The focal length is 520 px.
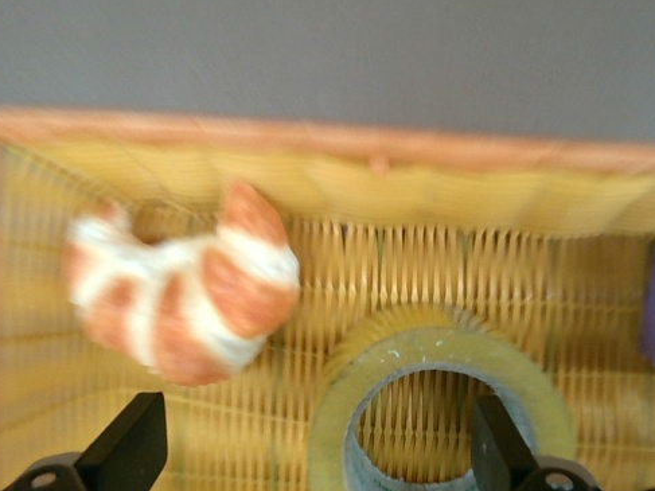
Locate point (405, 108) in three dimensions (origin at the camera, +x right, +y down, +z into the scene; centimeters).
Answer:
(3.8, -6.7, 24.9)

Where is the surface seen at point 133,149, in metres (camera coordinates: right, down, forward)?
(-0.076, -0.038, 0.208)

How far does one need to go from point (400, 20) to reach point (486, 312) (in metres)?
0.15

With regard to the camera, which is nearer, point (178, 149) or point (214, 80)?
point (178, 149)

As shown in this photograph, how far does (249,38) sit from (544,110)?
0.15m

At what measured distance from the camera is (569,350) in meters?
0.25

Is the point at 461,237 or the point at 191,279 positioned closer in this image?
the point at 191,279

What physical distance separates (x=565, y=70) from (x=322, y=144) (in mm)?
135

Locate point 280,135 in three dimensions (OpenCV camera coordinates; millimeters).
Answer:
(-17, -41, 192)

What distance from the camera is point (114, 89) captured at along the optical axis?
257mm

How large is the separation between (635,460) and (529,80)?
19.5 cm

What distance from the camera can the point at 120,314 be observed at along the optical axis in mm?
219

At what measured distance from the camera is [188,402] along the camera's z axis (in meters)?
0.27

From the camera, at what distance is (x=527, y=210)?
22.4cm

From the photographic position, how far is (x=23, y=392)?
0.23m

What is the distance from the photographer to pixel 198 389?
26.4 cm

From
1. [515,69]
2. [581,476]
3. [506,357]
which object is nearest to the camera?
[581,476]

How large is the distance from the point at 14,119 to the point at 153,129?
53 millimetres

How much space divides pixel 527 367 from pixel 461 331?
3.0 cm

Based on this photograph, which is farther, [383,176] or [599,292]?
[599,292]

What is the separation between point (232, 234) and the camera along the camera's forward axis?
0.701 feet

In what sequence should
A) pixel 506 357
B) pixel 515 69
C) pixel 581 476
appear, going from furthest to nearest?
pixel 515 69 > pixel 506 357 > pixel 581 476

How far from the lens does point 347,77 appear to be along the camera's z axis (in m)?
0.25
